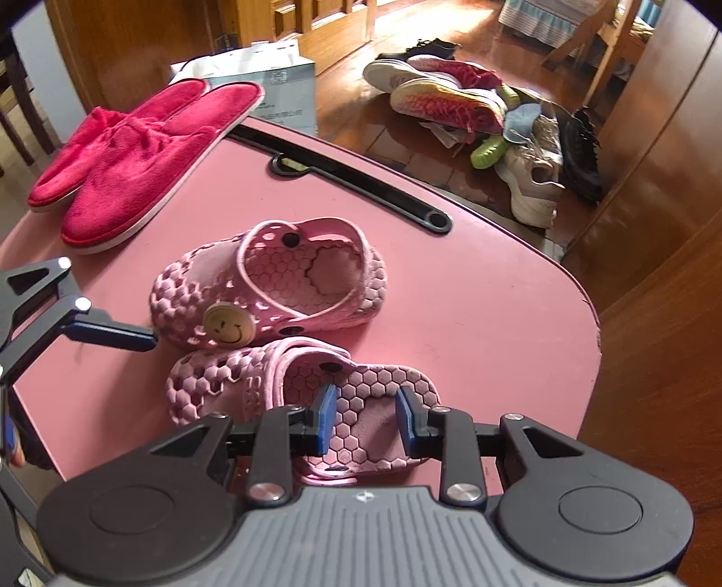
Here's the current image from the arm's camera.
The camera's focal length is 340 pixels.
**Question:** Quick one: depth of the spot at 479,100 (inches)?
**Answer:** around 24.4 in

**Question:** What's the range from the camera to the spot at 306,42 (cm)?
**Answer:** around 66.4 cm

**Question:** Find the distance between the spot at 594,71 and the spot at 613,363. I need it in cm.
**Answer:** around 187.4 cm

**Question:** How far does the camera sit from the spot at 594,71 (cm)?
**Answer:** around 109.9 cm

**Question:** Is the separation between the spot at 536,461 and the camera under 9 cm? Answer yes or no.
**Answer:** yes

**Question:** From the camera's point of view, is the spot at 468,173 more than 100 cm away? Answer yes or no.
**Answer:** no

